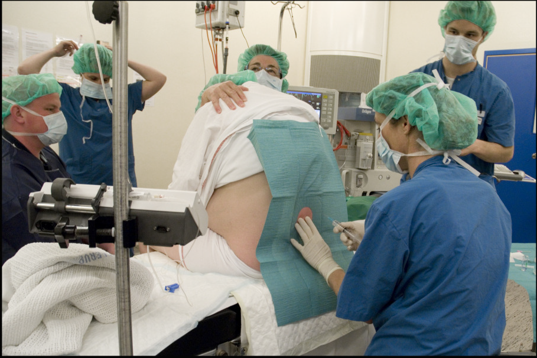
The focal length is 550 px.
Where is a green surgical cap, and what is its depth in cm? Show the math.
Pixel: (428, 110)
Edge pixels: (376, 86), (477, 132)
Span in the image = sqrt((477 - 376)^2 + (132 - 86)^2) = 111 px
Real span ≈ 25.9 cm
Distance from the camera = focal length * real span / span in the image = 550 * 25.9 / 111 = 128.3 cm
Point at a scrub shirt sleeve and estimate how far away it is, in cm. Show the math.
Pixel: (373, 270)
Edge pixels: (357, 319), (389, 217)
Span in the image = sqrt((389 - 357)^2 + (319 - 217)^2) = 107 px
Real span ≈ 23.7 cm
Distance from the camera = focal length * real span / span in the image = 550 * 23.7 / 107 = 121.8 cm
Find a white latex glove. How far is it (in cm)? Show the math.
Pixel: (314, 248)
Edge pixels: (298, 218), (329, 274)
Span in the image = sqrt((329 - 298)^2 + (274 - 218)^2) = 64 px
Real span ≈ 17.5 cm
Distance from the camera = focal length * real span / span in the image = 550 * 17.5 / 64 = 150.4 cm
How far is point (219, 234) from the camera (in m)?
1.485
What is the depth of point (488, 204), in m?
1.224
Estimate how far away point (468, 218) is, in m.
1.179
